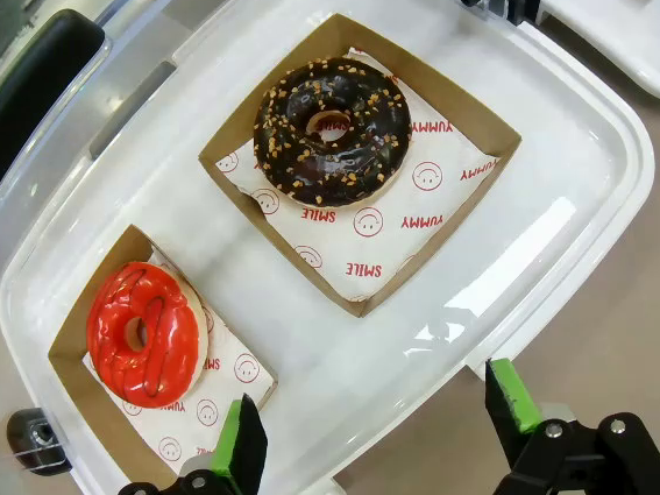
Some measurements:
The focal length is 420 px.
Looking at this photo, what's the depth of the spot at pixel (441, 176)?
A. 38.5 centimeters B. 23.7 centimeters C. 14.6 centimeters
B

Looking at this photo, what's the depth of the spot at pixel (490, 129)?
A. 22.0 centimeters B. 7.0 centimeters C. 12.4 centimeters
A

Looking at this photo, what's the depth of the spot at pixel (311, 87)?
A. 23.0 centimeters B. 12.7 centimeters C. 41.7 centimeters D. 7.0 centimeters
A

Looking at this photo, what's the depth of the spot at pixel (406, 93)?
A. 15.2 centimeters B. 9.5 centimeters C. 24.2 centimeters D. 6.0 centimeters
C

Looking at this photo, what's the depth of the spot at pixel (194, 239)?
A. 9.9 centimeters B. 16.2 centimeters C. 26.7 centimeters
C

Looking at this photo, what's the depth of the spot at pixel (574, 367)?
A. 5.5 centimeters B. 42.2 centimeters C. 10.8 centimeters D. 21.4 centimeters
D

